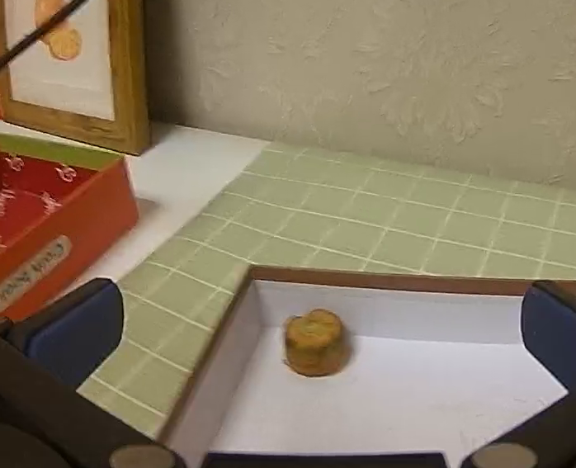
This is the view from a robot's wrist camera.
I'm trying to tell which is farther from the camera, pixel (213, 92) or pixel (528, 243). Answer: Pixel (213, 92)
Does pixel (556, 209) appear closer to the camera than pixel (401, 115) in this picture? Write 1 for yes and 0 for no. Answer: 1
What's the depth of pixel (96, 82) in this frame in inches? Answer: 23.1in
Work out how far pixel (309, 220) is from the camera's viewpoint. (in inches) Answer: 18.1in
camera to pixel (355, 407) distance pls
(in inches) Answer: 12.3in
